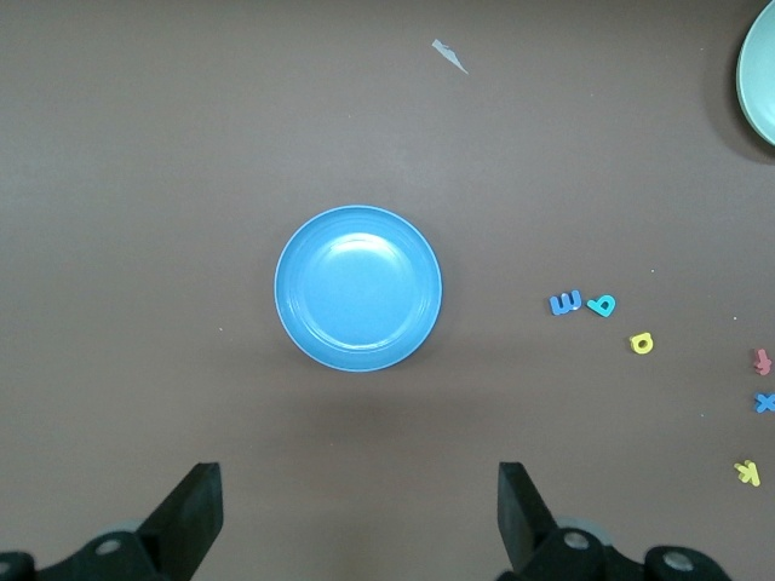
### The blue plate at pixel (359, 275), relative to the gripper: left side or right side?
left

### For the hand to aim right at the blue plate at pixel (359, 275), up or down according to its camera?
up

